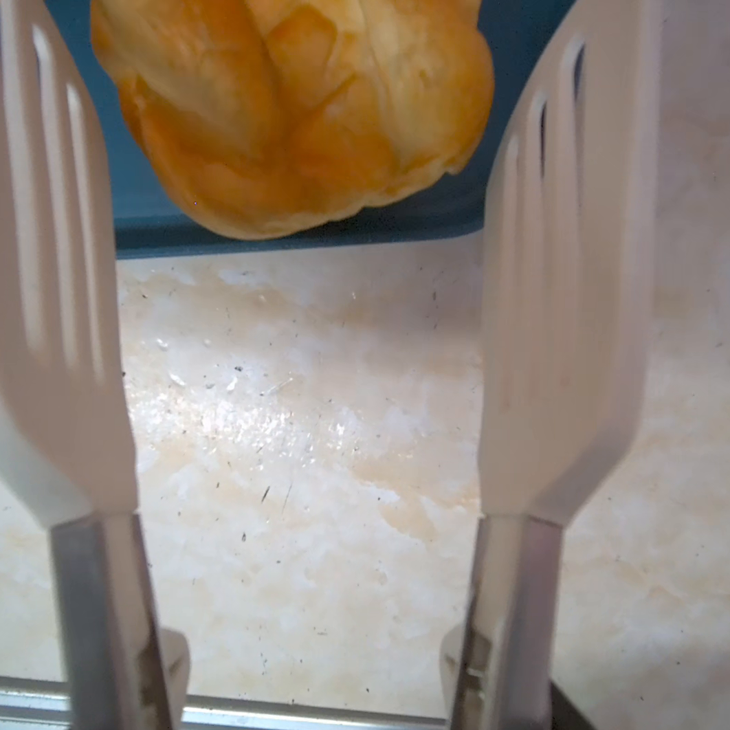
(1) Quick sanity check: is the bun seen at [295, 114] closer than 5 centimetres to the end effector tips? Yes or no?
Solution: No
